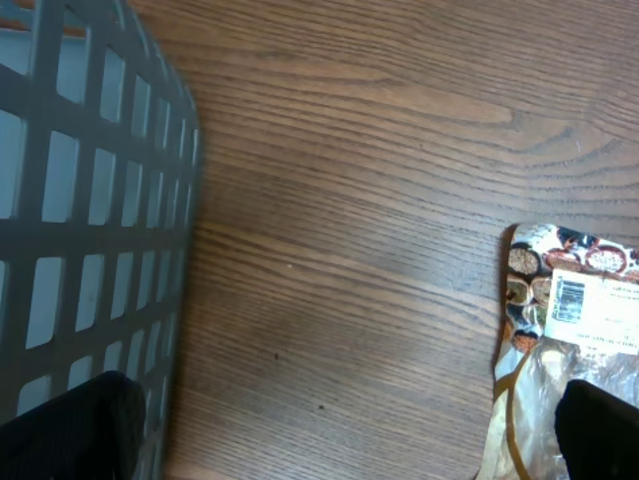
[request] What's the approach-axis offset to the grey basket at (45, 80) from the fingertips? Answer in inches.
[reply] Roughly 2.2 inches.
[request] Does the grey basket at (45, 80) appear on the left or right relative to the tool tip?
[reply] Left.
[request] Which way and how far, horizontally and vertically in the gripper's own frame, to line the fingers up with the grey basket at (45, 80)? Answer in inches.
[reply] 3.2 inches left / 2.4 inches up.
